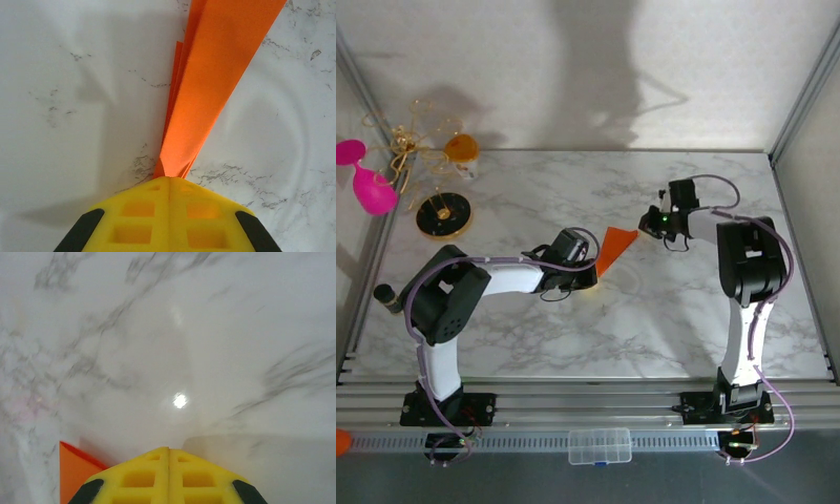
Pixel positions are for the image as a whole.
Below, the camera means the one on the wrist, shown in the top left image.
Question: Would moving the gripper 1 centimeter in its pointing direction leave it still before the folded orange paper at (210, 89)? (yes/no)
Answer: yes

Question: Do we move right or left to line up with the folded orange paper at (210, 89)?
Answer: right

